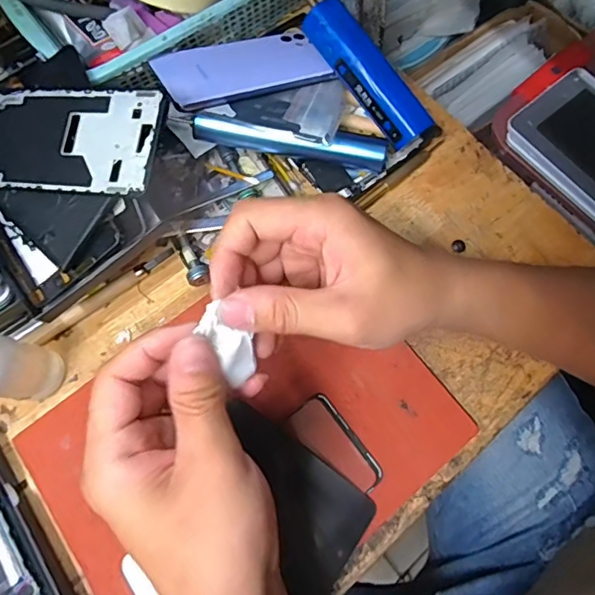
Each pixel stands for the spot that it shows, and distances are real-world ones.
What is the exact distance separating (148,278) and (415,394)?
0.223 m

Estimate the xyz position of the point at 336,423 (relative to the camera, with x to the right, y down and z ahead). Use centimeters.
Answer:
(2.9, 8.6, 37.0)

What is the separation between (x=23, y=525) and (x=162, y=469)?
0.189 m

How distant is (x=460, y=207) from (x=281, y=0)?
0.245 metres

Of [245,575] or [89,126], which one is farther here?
[89,126]

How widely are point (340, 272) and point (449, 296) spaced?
6.4 cm

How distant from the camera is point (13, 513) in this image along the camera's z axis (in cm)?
37.9

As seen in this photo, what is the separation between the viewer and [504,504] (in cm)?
45.9

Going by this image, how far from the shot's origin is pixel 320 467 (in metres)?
0.362

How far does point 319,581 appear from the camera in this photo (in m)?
0.346

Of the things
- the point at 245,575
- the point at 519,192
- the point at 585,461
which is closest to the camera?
the point at 245,575

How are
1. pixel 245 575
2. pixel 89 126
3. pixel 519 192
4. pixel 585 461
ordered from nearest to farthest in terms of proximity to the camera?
pixel 245 575, pixel 89 126, pixel 519 192, pixel 585 461

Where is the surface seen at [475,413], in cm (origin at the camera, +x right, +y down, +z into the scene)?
(12.8, 8.2, 36.4)

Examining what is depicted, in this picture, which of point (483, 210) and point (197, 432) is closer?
point (197, 432)

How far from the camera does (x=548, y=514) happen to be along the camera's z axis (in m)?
0.441

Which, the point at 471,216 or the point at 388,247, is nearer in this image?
the point at 388,247

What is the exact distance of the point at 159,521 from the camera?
0.771 feet

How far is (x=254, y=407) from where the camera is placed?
372 mm

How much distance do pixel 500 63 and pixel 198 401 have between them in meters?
0.495

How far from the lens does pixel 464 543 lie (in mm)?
495

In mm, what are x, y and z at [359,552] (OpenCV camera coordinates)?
(43, 163, 352)

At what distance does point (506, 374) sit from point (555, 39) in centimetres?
41.5

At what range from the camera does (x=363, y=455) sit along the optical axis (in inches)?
14.30
